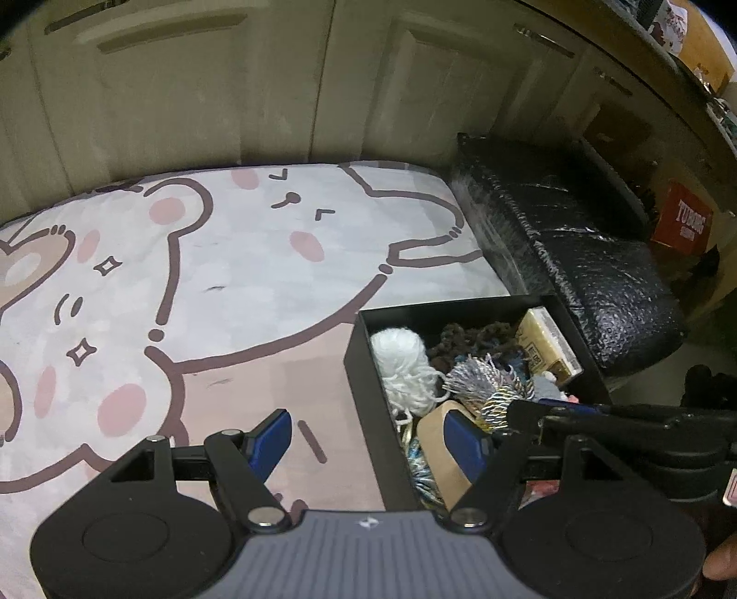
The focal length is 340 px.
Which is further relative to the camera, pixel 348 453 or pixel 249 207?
pixel 249 207

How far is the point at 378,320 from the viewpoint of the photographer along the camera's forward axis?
0.239 metres

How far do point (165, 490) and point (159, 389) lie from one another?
21.1 cm

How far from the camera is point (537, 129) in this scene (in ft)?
1.396

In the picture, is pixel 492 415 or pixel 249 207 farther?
pixel 249 207

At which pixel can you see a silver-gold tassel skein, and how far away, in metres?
(484, 383), 0.220 metres

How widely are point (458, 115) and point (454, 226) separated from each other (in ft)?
0.545

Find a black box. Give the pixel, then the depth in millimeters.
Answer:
(364,369), 230 millimeters

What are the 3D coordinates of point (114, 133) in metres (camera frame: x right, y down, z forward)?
(-0.309, -0.248, 0.278)

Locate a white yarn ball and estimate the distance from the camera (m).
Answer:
(401, 364), 0.233 m

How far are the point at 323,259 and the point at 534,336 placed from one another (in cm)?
21.5

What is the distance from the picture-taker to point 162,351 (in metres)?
0.251

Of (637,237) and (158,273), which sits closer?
(158,273)

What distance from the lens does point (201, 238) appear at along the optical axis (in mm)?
317

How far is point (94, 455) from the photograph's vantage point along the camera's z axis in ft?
0.636

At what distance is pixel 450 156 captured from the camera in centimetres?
45.5

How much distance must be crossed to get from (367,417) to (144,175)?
1.367 feet

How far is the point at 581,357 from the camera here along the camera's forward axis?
268 millimetres

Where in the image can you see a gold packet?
(548, 346)

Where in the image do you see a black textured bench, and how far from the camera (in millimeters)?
(590, 249), 321 millimeters

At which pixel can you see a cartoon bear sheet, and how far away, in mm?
[254, 258], 318 mm

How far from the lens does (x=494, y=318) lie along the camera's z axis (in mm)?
286

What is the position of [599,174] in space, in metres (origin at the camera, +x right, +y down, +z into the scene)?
(0.346, -0.244, 0.387)
